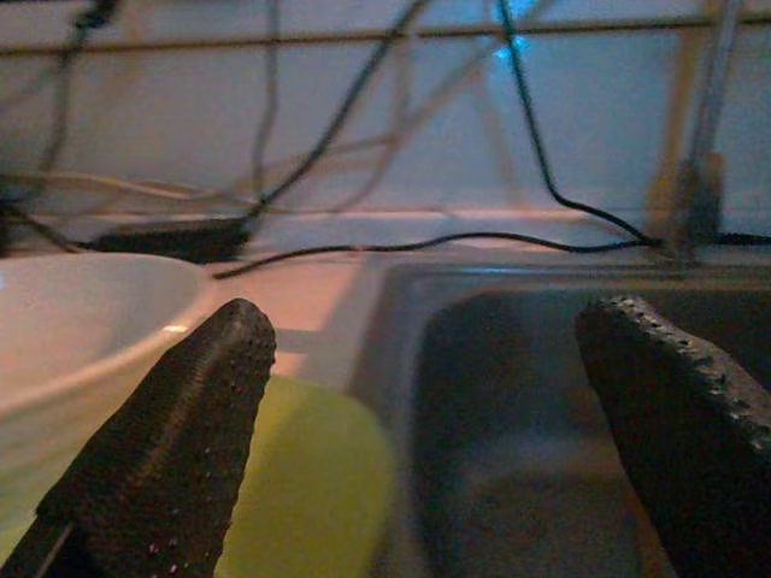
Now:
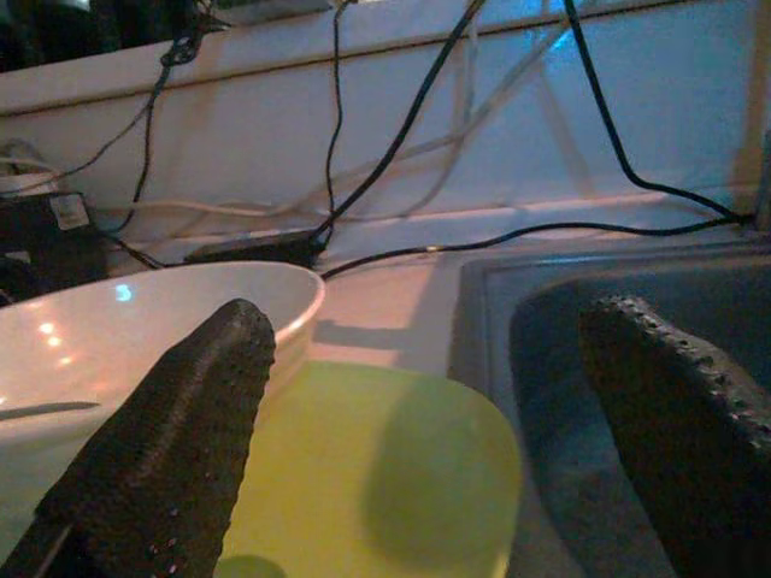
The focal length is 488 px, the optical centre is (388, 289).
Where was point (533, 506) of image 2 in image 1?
[407, 531]
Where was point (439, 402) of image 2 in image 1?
[330, 418]
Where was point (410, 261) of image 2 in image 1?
[336, 259]
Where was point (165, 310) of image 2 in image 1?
[48, 303]
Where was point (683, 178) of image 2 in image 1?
[601, 199]
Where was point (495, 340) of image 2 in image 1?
[405, 350]
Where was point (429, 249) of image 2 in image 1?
[355, 248]
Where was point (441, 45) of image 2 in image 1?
[376, 42]
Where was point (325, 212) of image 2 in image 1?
[253, 201]
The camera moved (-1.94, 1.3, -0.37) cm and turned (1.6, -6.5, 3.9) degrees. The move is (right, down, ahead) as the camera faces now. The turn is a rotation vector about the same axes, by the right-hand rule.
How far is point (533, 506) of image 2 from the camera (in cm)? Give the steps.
In image 1: (407, 531)
Lens distortion: small
Corrected for the turn = (407, 531) rotated by (-1.6, 6.5, -3.9) degrees = (481, 548)
Disparity in x = 481 - 533 = -52 px
Pixels from centre = 481 - 388 = 93 px
Depth = (focal length × move right - pixels from centre × move ahead) / disparity = (488 × (-1.94) - 93 × (-0.37)) / (-52) = (-946.72 - (-34.41)) / (-52) = -912.31 / (-52) = 17.5 cm
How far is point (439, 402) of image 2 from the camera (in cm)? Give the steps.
In image 1: (330, 418)
Lens distortion: small
Corrected for the turn = (330, 418) rotated by (-1.6, 6.5, -3.9) degrees = (395, 434)
Disparity in x = 395 - 439 = -44 px
Pixels from centre = 395 - 388 = 7 px
Depth = (focal length × move right - pixels from centre × move ahead) / disparity = (488 × (-1.94) - 7 × (-0.37)) / (-44) = (-946.72 - (-2.59)) / (-44) = -944.13 / (-44) = 21.5 cm
